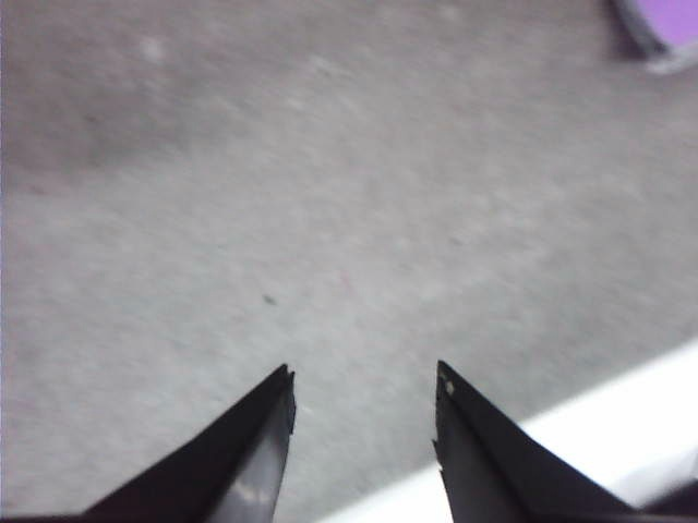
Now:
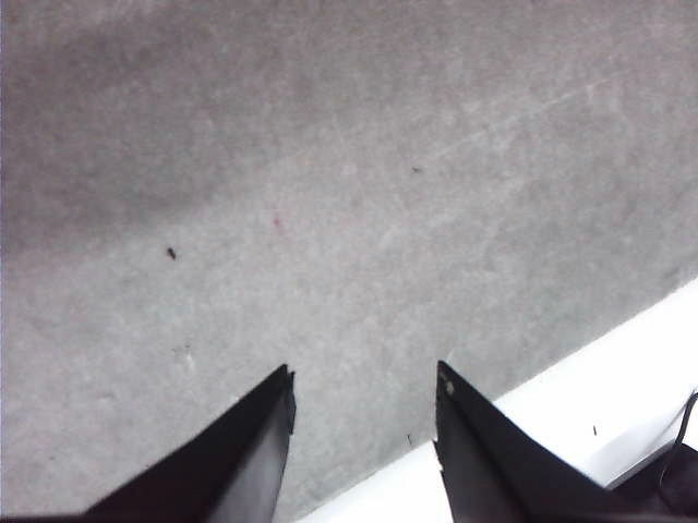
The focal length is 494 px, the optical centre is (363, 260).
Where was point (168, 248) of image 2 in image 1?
[266, 297]
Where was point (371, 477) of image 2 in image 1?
[406, 478]
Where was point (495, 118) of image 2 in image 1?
[524, 202]
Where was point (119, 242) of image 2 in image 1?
[235, 291]
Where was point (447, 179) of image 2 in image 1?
[481, 249]
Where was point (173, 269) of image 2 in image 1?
[269, 311]
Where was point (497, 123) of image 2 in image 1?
[525, 206]
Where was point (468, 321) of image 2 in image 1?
[494, 361]
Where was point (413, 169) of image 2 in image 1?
[453, 241]
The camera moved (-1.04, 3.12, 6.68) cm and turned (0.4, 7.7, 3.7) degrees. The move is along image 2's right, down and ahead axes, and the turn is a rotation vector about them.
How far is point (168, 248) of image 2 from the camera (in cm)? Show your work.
In image 1: (266, 297)
Lens distortion: small
With the camera's turn undone = (266, 297) rotated by (-0.4, -7.7, -3.7) degrees = (198, 310)
Shift in y = 310 - 248 = 62 px
Pixels from centre = 310 - 260 = 50 px
Depth = (focal length * move down - pixels from centre * move ahead) / shift = (494 * 3.12 - 50 * 6.68) / 62 = (1541.28 - 334) / 62 = 1207.28 / 62 = 19.5 cm
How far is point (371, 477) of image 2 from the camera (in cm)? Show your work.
In image 1: (406, 478)
Lens distortion: small
With the camera's turn undone = (406, 478) rotated by (-0.4, -7.7, -3.7) degrees = (354, 480)
Shift in x = 354 - 371 = -17 px
Pixels from centre = 354 - 363 = -9 px
Depth = (focal length * move right - pixels from centre * move ahead) / shift = (494 * (-1.04) - (-9) * 6.68) / (-17) = (-513.76 - (-60.12)) / (-17) = -453.64 / (-17) = 26.7 cm
